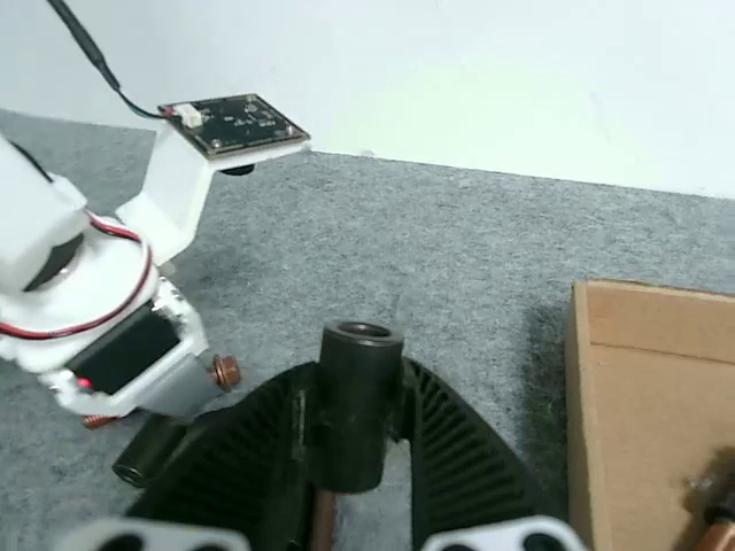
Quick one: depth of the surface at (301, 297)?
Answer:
I'd estimate 31.1 cm.
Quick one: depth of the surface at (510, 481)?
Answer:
I'd estimate 8.4 cm.
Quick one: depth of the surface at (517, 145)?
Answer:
I'd estimate 42.1 cm.
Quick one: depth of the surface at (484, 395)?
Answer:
I'd estimate 25.0 cm.
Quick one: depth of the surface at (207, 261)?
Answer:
I'd estimate 34.4 cm.
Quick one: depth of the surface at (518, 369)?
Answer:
I'd estimate 26.4 cm.
